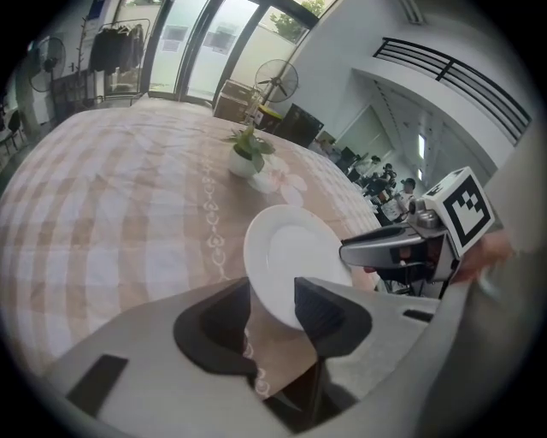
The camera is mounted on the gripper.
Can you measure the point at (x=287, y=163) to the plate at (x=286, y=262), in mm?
292

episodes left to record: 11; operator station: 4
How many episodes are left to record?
11 episodes

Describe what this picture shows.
A gripper's dark jaws are near a white plate on a table with a checked beige and white cloth, with a small potted plant further back and a second gripper-like device with a black-and-white marker on the right.

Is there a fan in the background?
Yes, there is.

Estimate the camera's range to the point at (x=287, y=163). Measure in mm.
350

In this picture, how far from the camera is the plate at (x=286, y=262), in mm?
139

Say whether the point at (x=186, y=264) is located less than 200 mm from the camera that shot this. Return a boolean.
True

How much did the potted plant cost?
The photo can't tell me what the plant cost.

